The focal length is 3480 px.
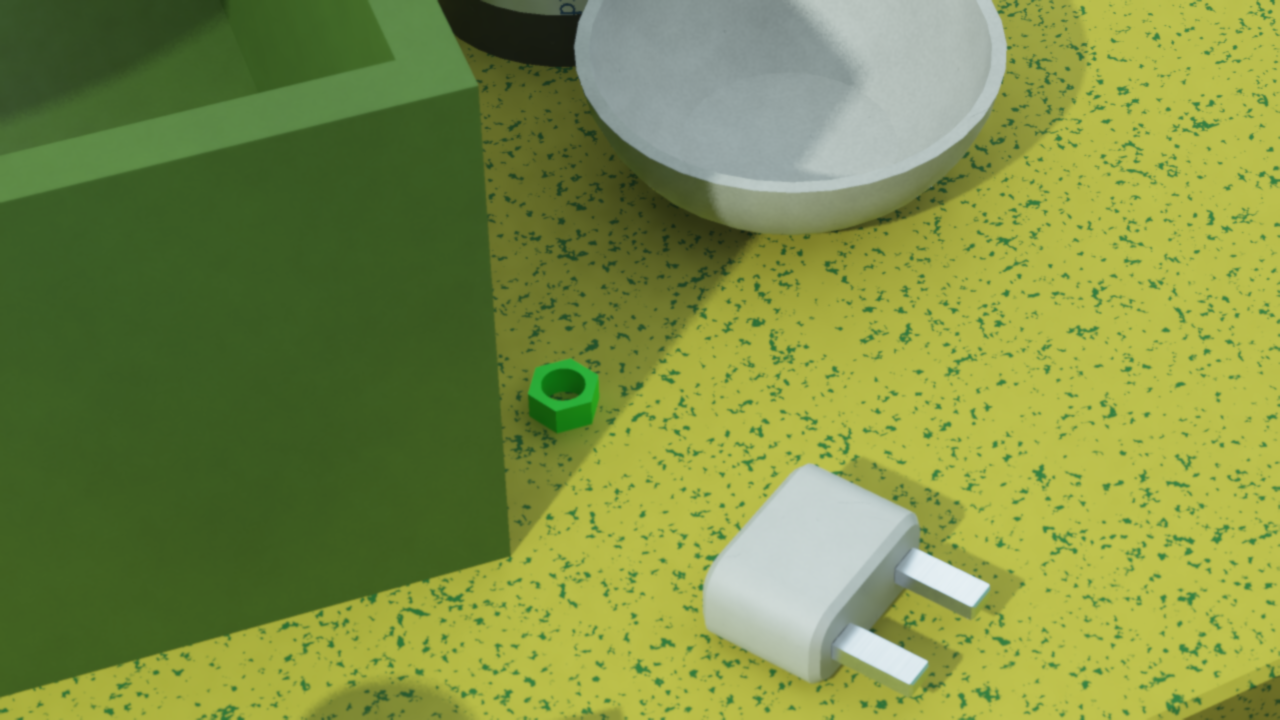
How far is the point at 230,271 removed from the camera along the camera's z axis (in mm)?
592

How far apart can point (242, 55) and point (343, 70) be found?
13.1 centimetres

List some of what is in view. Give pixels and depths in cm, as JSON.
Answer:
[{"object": "nut", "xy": [563, 381], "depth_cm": 69.6}, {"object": "bowl", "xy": [790, 101], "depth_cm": 75.3}]

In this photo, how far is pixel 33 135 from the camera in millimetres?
751

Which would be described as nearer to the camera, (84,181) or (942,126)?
(84,181)

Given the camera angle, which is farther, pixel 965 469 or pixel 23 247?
pixel 965 469

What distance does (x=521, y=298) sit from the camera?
0.718m

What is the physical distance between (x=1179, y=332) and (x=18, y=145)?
250 millimetres

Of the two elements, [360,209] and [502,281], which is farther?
[502,281]

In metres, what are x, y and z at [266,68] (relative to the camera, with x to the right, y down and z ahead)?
(-0.079, -0.062, 0.738)

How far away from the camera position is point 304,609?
65.9 cm

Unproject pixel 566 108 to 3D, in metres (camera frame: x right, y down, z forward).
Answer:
(-0.016, -0.055, 0.758)

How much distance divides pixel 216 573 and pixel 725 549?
0.094 m

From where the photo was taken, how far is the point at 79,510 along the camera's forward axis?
0.620m

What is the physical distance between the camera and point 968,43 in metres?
0.736

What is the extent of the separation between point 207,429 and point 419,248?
5.1 cm

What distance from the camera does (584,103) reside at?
0.759 m

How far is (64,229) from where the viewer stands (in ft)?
1.881
